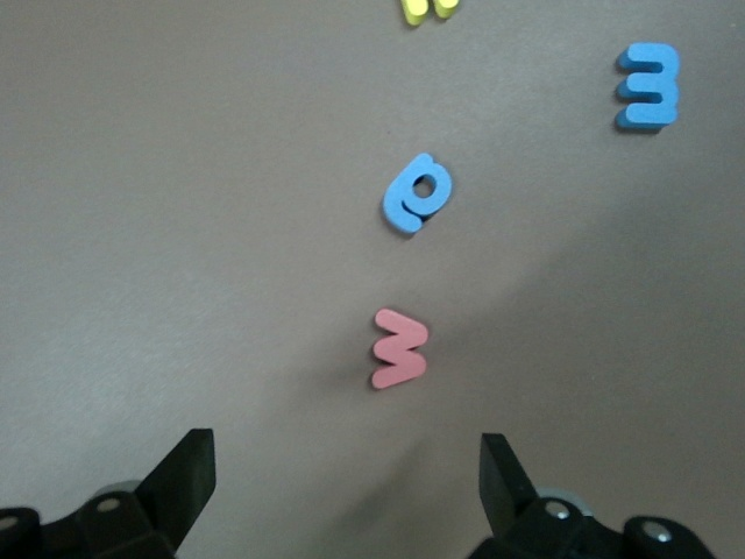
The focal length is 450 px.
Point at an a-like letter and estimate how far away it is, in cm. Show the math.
Position in the image: (416, 192)
Endpoints: (389, 222), (444, 167)
Span in the image = sqrt((444 - 389)^2 + (222 - 167)^2) = 78 px
Actual span ≈ 3.5 cm
Distance = focal length * actual span / span in the image = 450 * 3.5 / 78 = 20.2 cm
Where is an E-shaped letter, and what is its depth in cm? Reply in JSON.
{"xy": [647, 86], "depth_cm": 20.4}
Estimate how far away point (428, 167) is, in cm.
20.1
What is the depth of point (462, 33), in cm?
20.8
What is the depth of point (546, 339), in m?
0.21
